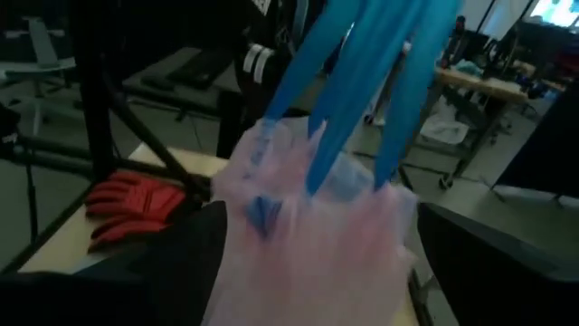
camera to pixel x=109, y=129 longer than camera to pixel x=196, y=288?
Yes.
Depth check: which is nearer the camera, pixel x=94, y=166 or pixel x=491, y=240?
Pixel x=491, y=240, I think.
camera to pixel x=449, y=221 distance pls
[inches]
Somewhere near 3.4 inches.
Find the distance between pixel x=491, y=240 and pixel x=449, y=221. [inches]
Around 0.6 inches.
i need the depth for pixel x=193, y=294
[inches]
3.1 inches or so.
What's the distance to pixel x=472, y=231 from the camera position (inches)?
Depth: 3.0 inches.
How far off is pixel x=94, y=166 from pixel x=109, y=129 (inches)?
~4.3 inches
